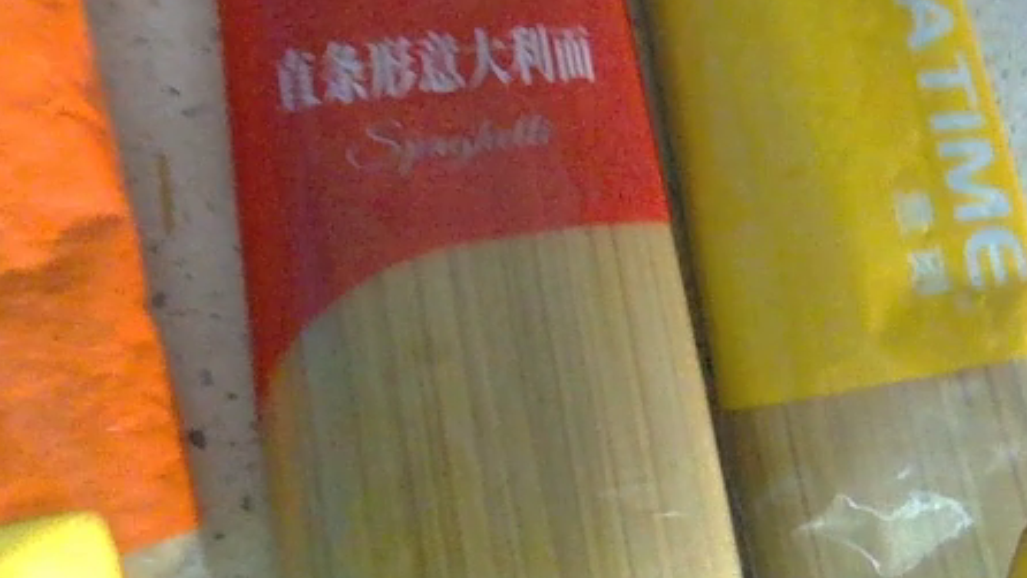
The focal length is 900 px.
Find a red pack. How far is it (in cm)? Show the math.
Location: (468, 378)
Opposite edges: (250, 316), (678, 265)
Span in the image = √((678 - 250)² + (316 - 265)²) = 431 px
Actual span ≈ 8.3 cm
Depth = focal length × actual span / span in the image = 900 × 8.3 / 431 = 17.3 cm
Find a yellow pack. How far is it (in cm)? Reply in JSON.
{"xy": [848, 217], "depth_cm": 18.3}
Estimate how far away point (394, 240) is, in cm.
16.5
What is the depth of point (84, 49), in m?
0.16
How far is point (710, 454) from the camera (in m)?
0.17
